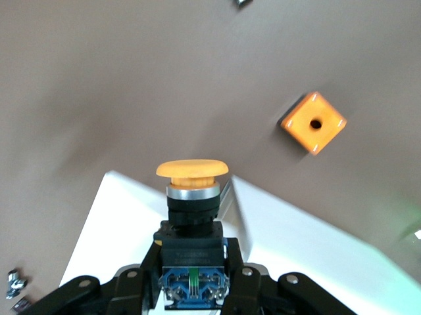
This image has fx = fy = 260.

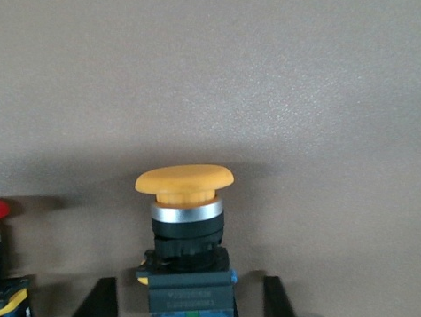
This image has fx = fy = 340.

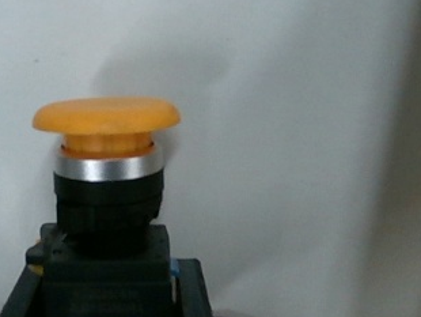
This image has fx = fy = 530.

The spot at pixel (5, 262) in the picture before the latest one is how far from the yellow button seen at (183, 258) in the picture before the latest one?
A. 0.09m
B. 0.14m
A. 0.09m
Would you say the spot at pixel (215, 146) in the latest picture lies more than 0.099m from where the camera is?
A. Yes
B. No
A. Yes
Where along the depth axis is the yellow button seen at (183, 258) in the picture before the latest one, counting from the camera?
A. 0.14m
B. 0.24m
A. 0.14m
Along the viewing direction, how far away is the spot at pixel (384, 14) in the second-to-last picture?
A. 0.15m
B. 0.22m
A. 0.15m
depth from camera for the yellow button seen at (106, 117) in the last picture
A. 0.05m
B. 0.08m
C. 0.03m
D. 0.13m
D. 0.13m
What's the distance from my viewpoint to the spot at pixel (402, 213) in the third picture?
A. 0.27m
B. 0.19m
B. 0.19m
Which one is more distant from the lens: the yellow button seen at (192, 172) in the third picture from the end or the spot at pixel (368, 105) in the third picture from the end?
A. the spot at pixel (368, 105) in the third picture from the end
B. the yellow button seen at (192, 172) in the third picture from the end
A. the spot at pixel (368, 105) in the third picture from the end
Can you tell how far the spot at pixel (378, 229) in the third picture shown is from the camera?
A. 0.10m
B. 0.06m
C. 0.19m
C. 0.19m
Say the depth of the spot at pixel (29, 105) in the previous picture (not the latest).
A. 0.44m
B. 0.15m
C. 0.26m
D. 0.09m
B. 0.15m
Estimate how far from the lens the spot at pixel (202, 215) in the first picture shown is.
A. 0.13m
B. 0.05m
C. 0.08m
A. 0.13m
